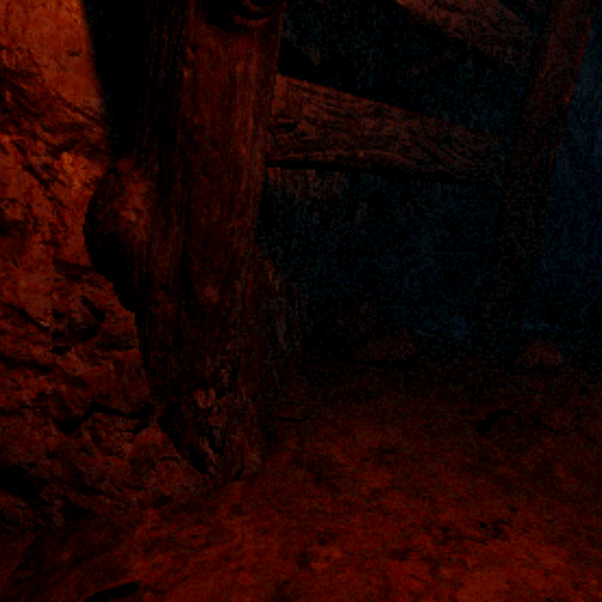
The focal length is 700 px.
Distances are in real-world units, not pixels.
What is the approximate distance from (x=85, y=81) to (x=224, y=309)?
0.54 m

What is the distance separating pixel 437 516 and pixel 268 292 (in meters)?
1.22

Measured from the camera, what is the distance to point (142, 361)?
1495 millimetres

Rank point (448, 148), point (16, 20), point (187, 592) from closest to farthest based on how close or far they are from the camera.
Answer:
1. point (187, 592)
2. point (16, 20)
3. point (448, 148)

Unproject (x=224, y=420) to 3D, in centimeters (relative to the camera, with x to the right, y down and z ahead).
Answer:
(-18, 29, 160)

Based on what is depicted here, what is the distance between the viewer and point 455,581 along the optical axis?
1.38 metres

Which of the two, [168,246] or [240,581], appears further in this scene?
[168,246]

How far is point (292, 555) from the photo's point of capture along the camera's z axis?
4.44ft

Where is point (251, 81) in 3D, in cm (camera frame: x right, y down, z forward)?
(-10, -41, 140)

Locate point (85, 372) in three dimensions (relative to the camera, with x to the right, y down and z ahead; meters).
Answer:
(-0.45, 0.16, 1.43)

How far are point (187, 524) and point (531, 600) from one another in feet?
2.38

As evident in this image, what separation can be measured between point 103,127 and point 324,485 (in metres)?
0.96

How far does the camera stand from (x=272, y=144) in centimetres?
207

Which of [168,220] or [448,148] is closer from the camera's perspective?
[168,220]

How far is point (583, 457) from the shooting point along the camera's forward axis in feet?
7.74

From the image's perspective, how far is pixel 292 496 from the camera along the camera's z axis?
62.9 inches

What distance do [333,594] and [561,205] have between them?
18.2 ft

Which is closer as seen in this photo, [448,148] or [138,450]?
[138,450]

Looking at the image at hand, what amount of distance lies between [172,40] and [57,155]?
32cm

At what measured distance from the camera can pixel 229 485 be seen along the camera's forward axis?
5.33 feet

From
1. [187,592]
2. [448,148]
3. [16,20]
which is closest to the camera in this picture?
[187,592]

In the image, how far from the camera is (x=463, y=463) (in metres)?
2.06

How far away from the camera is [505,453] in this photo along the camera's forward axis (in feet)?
7.49
